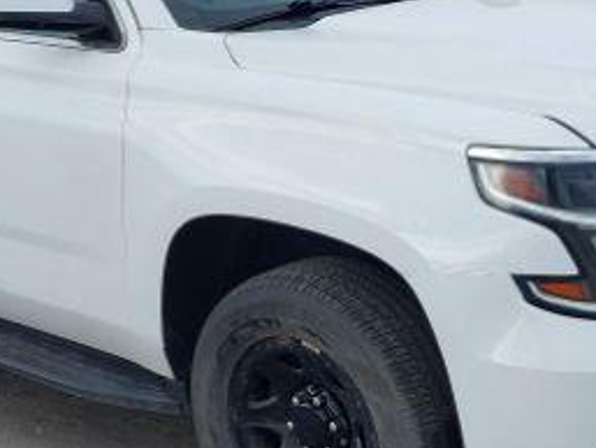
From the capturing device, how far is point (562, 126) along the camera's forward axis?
2775 mm

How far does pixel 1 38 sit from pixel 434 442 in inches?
73.1

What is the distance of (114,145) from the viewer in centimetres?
353

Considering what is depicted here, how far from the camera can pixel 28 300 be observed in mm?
3971

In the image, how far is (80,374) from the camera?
12.6 feet

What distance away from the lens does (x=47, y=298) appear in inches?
153

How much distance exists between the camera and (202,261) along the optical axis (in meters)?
3.59

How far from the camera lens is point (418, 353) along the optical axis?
3.03 meters

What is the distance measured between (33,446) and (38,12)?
1589 mm

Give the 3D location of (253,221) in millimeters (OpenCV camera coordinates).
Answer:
(-114, -6, 3360)

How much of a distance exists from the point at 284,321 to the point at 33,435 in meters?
1.58

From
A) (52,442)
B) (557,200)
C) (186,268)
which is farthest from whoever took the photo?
(52,442)

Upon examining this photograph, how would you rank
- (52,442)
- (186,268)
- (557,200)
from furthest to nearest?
(52,442)
(186,268)
(557,200)

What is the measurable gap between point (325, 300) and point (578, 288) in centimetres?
64

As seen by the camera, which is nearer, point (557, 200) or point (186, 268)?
point (557, 200)

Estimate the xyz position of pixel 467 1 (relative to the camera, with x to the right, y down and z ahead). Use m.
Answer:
(0.51, -0.68, 3.89)

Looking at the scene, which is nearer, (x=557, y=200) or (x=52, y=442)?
(x=557, y=200)

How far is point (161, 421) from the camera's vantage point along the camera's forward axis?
454 cm

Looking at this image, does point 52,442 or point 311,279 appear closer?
point 311,279

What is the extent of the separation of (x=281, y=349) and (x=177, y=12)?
3.25 feet

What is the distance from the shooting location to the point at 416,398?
2.99m

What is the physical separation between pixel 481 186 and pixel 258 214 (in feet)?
2.07

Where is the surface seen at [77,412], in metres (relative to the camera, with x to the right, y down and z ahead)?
(-0.78, 0.67, 4.63)
